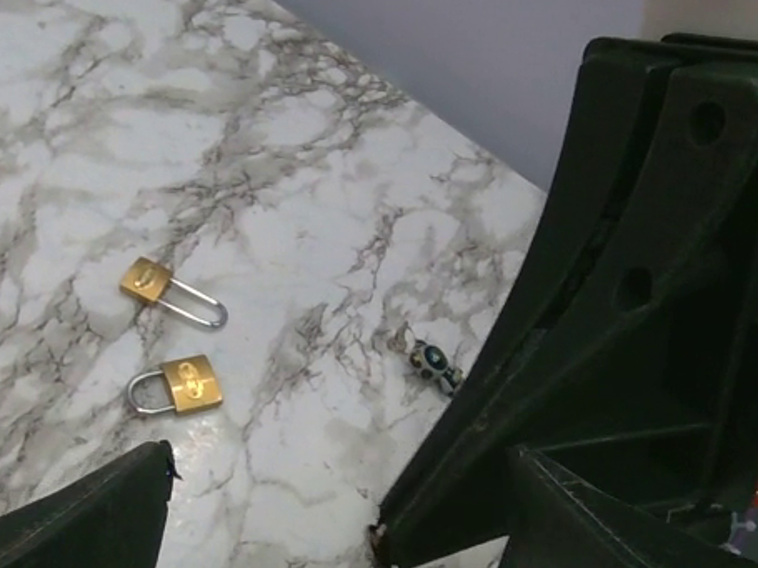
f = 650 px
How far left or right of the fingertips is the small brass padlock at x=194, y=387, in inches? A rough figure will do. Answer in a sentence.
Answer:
The left-right offset of the small brass padlock at x=194, y=387 with respect to the end effector is 4 inches to the left.
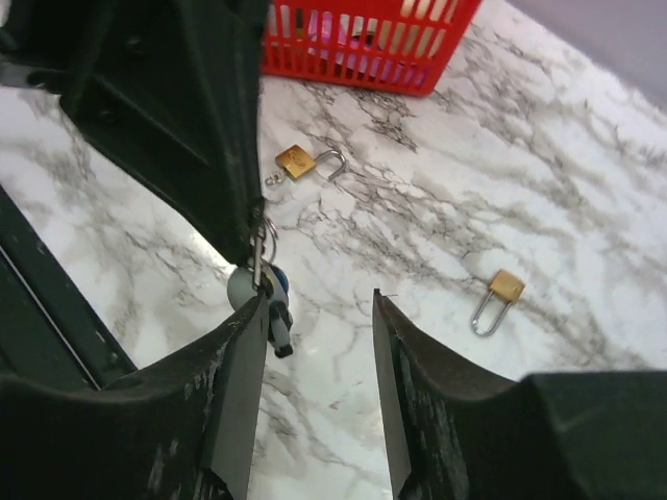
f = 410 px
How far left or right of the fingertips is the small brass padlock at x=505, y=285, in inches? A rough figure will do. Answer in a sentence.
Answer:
The left-right offset of the small brass padlock at x=505, y=285 with respect to the end effector is 7 inches to the right.
